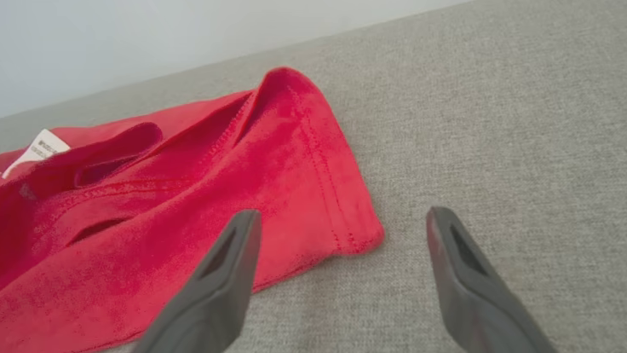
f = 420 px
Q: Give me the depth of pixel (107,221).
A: 20.2 cm
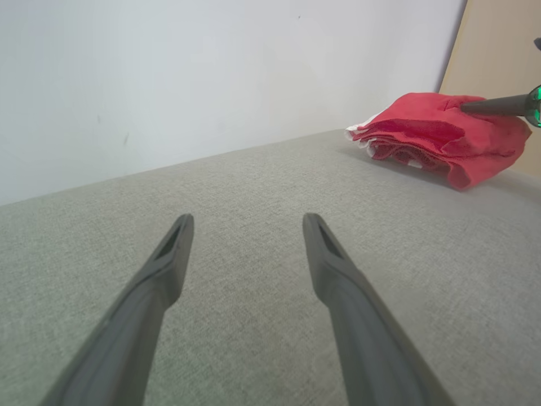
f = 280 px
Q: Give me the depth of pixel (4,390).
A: 8.4 cm
